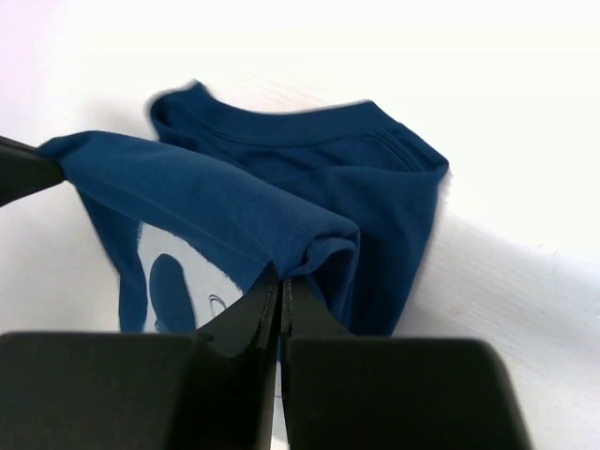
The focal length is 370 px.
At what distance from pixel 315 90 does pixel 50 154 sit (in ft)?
0.561

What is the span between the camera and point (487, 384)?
3.1 centimetres

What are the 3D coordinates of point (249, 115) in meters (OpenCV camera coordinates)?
(-0.037, -0.084, 0.268)

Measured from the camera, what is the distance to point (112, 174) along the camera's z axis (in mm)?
203

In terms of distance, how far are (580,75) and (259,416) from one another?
22.4cm

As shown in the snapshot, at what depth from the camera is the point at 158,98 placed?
0.297 meters

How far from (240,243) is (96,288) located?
26.7 centimetres

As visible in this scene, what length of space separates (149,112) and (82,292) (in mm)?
200

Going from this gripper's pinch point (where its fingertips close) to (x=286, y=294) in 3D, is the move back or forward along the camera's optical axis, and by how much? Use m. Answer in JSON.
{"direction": "back", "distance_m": 0.045}

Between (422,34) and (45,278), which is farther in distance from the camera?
(45,278)

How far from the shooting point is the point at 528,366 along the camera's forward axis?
20.5 centimetres

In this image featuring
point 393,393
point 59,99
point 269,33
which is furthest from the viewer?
point 59,99

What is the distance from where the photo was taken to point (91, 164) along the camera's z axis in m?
0.211

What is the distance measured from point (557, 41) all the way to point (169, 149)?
0.214 meters

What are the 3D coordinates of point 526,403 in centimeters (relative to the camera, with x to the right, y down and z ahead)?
(12.9, 9.9, 20.7)

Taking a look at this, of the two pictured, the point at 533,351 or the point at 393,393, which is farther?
the point at 533,351

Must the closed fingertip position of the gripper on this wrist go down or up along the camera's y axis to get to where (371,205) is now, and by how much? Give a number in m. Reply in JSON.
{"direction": "up", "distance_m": 0.032}

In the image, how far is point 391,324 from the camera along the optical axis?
23.1 centimetres

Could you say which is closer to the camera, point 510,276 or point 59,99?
point 510,276

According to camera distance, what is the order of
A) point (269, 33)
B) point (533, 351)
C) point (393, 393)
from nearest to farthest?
point (393, 393)
point (533, 351)
point (269, 33)

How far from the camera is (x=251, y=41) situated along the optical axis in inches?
10.50

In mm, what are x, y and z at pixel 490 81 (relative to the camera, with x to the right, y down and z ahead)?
(107, -84, 204)

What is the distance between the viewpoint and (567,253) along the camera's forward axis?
19.4cm

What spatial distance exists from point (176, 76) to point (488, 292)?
0.916 feet

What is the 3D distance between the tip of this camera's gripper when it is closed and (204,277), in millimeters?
140

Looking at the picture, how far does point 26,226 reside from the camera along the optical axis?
0.404 metres

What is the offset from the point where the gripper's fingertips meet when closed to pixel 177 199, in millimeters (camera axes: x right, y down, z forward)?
(-55, -32, 35)
